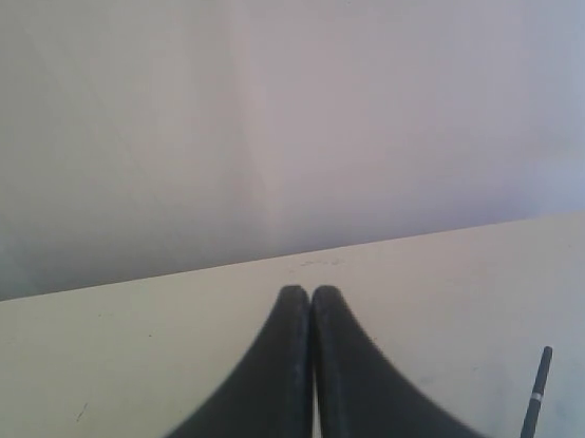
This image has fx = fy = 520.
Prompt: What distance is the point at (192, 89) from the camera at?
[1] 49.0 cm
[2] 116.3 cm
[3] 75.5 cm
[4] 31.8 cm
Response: [3]

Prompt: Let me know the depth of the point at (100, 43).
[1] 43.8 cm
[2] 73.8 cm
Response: [2]

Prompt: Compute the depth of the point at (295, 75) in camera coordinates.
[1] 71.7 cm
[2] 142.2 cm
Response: [1]

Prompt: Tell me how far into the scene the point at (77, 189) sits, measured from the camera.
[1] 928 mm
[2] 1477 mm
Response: [1]

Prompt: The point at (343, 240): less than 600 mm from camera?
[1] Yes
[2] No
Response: [2]

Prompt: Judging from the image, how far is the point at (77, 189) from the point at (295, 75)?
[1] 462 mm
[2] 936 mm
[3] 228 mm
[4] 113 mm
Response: [1]

